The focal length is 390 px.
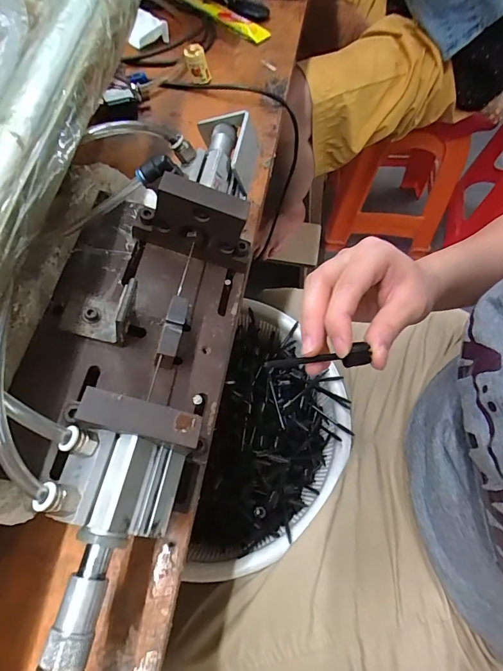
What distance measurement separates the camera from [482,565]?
310 millimetres

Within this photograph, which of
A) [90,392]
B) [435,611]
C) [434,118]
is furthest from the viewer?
[434,118]

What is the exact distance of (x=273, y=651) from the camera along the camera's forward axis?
1.261ft

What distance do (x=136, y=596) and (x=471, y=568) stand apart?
0.267 metres

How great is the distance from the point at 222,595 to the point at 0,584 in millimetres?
236

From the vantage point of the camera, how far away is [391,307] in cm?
25.4

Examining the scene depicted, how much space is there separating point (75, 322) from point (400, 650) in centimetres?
41.0

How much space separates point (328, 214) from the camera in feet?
4.035

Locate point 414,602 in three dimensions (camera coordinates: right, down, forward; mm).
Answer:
(154, 252, 370)

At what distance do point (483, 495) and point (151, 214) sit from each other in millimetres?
323

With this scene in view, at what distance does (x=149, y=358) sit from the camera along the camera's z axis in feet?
1.026

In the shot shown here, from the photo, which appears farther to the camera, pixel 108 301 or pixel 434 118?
pixel 434 118

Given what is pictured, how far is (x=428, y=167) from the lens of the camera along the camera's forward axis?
4.443 ft

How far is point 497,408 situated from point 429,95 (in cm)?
74.1

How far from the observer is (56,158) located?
0.262 m

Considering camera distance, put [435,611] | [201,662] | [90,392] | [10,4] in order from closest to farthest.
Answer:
1. [90,392]
2. [10,4]
3. [435,611]
4. [201,662]

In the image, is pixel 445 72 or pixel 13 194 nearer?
pixel 13 194

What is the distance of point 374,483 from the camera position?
1.418 ft

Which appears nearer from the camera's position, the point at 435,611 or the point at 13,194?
the point at 13,194

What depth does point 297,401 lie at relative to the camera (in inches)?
19.89

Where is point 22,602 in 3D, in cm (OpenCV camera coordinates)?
(-15.9, 18.5, 27.2)

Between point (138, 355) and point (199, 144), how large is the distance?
0.337 m

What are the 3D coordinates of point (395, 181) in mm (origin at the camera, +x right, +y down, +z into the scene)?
(510, -546, 1387)
